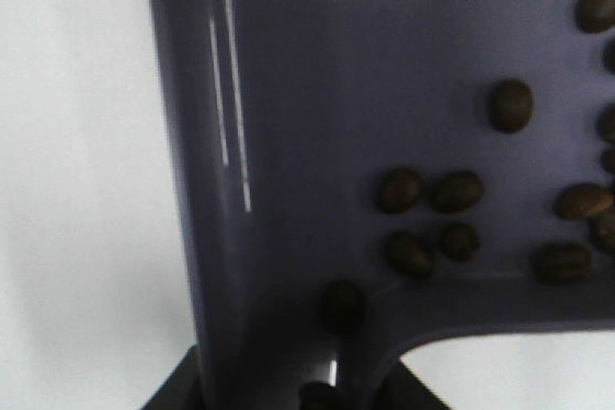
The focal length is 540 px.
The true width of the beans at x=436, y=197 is 1 cm.
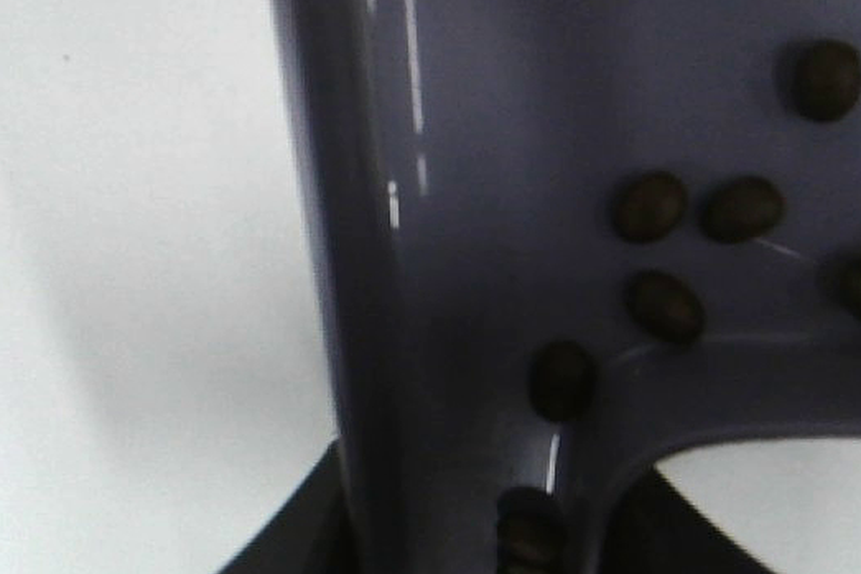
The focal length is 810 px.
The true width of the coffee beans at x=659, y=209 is 1 cm.
